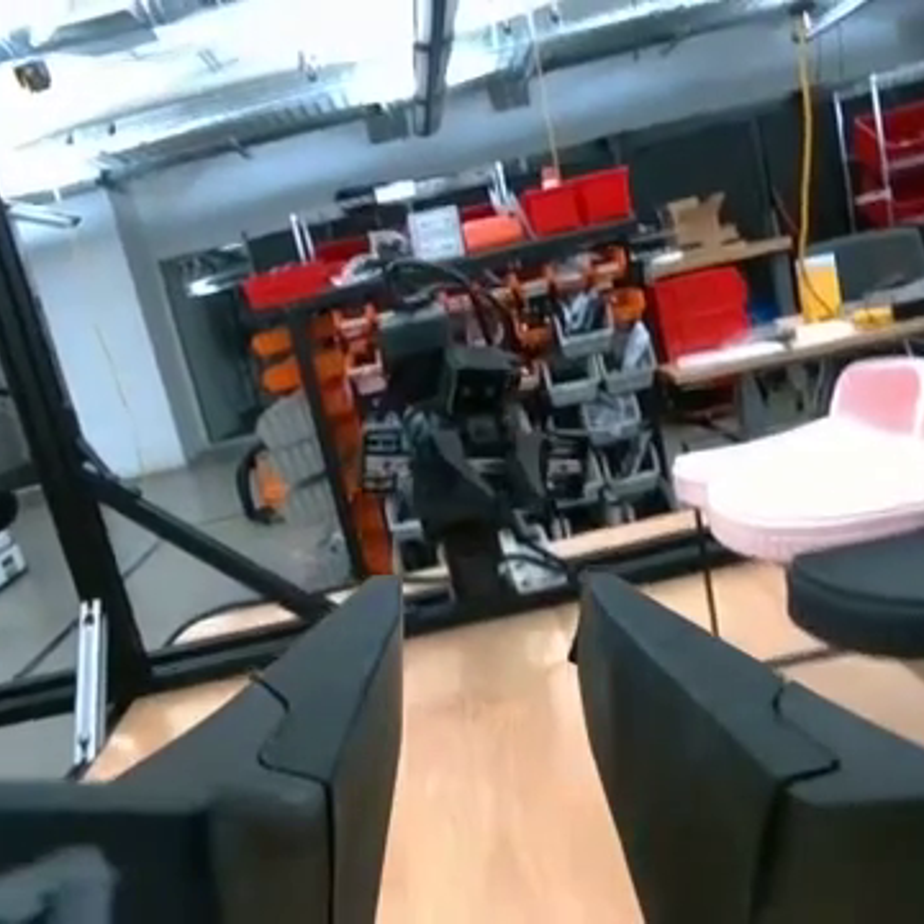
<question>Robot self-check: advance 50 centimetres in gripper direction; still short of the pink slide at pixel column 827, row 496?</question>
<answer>Nope</answer>
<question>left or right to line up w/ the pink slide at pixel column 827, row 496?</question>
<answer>right</answer>
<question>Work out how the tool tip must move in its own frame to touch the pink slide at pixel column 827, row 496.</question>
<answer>Right by 20.3 centimetres, down by 10.6 centimetres, forward by 29.3 centimetres</answer>
